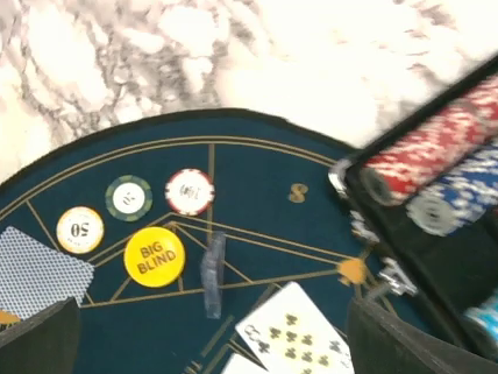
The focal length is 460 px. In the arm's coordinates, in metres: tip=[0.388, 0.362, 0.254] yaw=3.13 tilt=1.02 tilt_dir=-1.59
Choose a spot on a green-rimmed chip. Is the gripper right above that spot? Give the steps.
Green-rimmed chip: pixel (128, 197)
Spot straight below the gripper: (227, 317)
Gap right in the image ≈ -0.082 m
Gap up in the image ≈ 0.103 m
Image right, in the arm's axes = (cos(yaw), sin(yaw)) = (cos(3.13), sin(3.13)) = (-1.000, 0.012)
Image up, in the arm's axes = (-sin(yaw), cos(yaw)) = (-0.012, -1.000)
Move = gap right × image right + gap up × image up = -0.082 × (-1.000, 0.012) + 0.103 × (-0.012, -1.000) = (0.081, -0.104) m
Goal = tip + move = (0.388, 0.362) + (0.081, -0.104) = (0.469, 0.258) m
Length of the move = √(0.081² + (-0.104)²) = 0.132 m
Lined up (within 0.02 m)? 0.132 ≥ 0.02, so no
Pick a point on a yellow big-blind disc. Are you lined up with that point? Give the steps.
Yellow big-blind disc: pixel (154, 252)
Spot straight below the gripper: (227, 317)
Gap right in the image ≈ -0.060 m
Gap up in the image ≈ 0.055 m
Image right, in the arm's axes = (cos(yaw), sin(yaw)) = (cos(3.13), sin(3.13)) = (-1.000, 0.012)
Image up, in the arm's axes = (-sin(yaw), cos(yaw)) = (-0.012, -1.000)
Move = gap right × image right + gap up × image up = -0.060 × (-1.000, 0.012) + 0.055 × (-0.012, -1.000) = (0.059, -0.056) m
Goal = tip + move = (0.388, 0.362) + (0.059, -0.056) = (0.447, 0.306) m
Length of the move = √(0.059² + (-0.056)²) = 0.081 m
Lined up (within 0.02 m)? 0.081 ≥ 0.02, so no
